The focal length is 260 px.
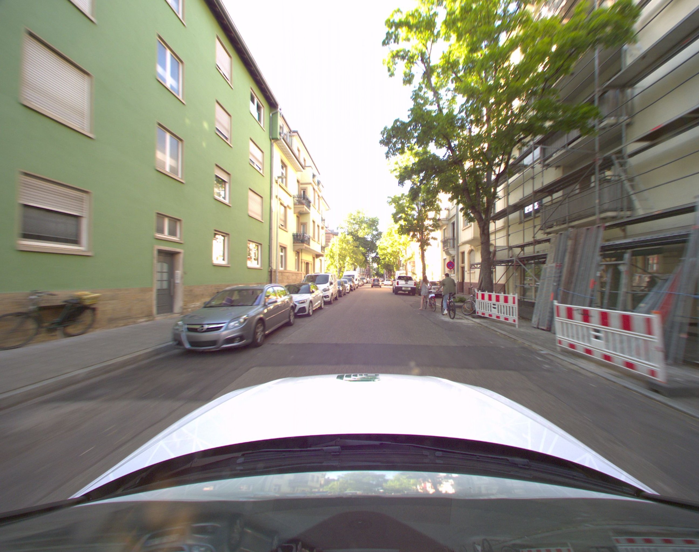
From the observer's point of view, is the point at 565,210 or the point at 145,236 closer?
the point at 145,236

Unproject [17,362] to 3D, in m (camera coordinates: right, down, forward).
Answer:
(-5.94, 1.53, 4.61)

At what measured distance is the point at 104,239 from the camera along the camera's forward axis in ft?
23.0

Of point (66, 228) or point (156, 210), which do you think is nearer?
point (66, 228)

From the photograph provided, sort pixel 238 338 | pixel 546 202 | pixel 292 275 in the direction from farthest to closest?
pixel 292 275 > pixel 546 202 > pixel 238 338

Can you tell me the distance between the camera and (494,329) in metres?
8.28

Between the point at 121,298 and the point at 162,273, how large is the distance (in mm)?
1877

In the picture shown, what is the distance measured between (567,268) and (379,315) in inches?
249

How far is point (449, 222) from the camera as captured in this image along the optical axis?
89.7ft

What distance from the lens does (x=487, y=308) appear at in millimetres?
9961

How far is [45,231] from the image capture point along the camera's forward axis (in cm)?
595

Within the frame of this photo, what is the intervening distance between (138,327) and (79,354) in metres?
2.55

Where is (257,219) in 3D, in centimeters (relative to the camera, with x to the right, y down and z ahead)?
(-591, -331, 1599)

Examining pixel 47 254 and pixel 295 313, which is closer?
pixel 47 254

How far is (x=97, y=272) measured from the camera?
684 centimetres

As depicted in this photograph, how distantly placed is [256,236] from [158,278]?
736cm

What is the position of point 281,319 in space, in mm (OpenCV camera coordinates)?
(-2172, 1326, 7815)

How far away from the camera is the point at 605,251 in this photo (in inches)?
350

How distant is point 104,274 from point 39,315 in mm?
1758

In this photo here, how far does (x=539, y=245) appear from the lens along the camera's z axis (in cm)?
1236

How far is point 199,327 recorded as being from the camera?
5.42 meters

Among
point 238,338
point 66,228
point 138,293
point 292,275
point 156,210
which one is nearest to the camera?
point 238,338

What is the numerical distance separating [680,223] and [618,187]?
182cm
